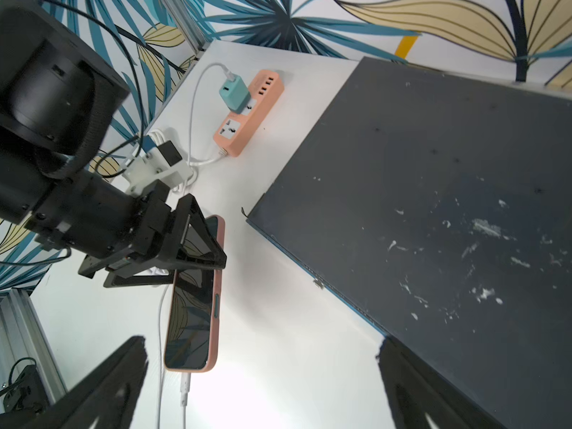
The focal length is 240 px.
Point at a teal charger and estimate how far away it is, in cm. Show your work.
Position in the image: (234, 93)
Endpoints: (224, 101), (246, 87)
Size in pixels = √((246 - 224)² + (101 - 87)²) = 26 px
Physical size ≈ 4.6 cm
Depth = focal length · physical size / size in pixels = 240 · 4.6 / 26 = 42.5 cm
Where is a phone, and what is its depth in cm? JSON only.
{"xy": [191, 346], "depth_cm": 22.5}
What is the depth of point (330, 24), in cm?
41.1
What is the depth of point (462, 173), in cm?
25.6
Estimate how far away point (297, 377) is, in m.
0.28
